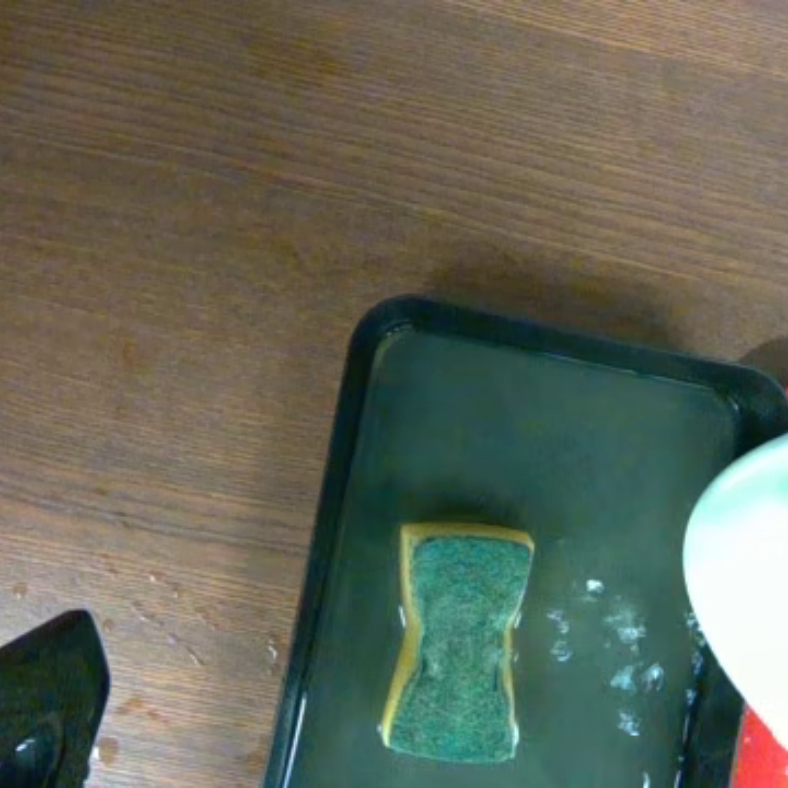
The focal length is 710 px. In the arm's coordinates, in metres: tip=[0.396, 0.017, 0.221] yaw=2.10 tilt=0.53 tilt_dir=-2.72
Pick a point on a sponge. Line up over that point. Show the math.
Sponge: pixel (465, 561)
Spot straight below the gripper: (425, 507)
Error right in the image ~ 0.016 m
Error up in the image ~ -0.021 m
Image right, in the arm's axes = (cos(yaw), sin(yaw)) = (cos(2.10), sin(2.10)) = (-0.505, 0.863)
Image up, in the arm's axes = (-sin(yaw), cos(yaw)) = (-0.863, -0.505)
Move = error right * image right + error up * image up = 0.016 * (-0.505, 0.863) + (-0.021) * (-0.863, -0.505) = (0.010, 0.024) m
Goal = tip + move = (0.396, 0.017) + (0.010, 0.024) = (0.406, 0.041) m
Distance to move = sqrt(0.010**2 + 0.024**2) = 0.026 m
Lined up before moving (within 0.02 m)? 0.026 >= 0.02, so no
